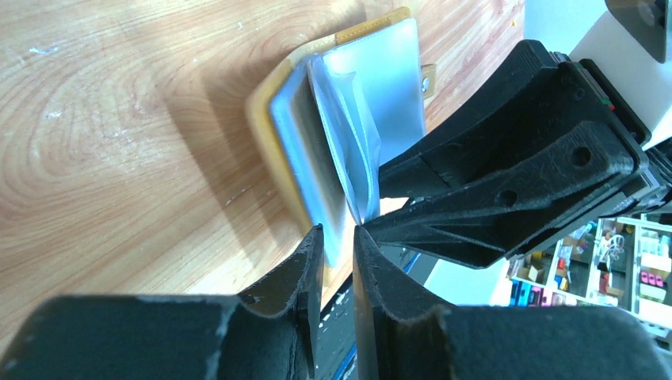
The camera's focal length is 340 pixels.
1. I need to know which of point 624,246 and point 51,43 is farther from the camera.
point 624,246
2. For my depth test, please say which of point 300,29 and point 47,222 is the farther object.
point 300,29
3. Give me the difference in range between point 617,247 and point 55,185, the first being farther. I need it in centimetres. Digits only.
394.9
4. What depth does the camera see point 378,309 at? I need it in centimetres. Digits only.
6.5
5. Estimate the distance that separates point 55,185 and point 300,29. I need it in centimetres. Digits only.
13.2
